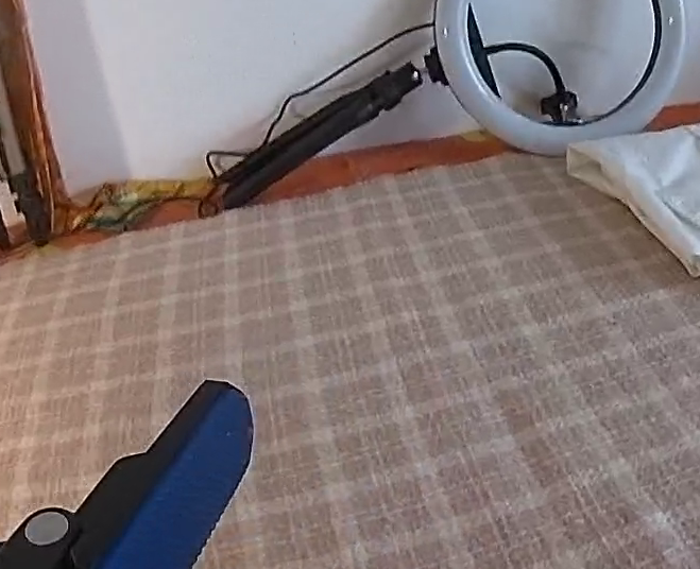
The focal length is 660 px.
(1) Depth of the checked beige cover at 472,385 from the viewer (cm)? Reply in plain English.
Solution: That's 38.5 cm.
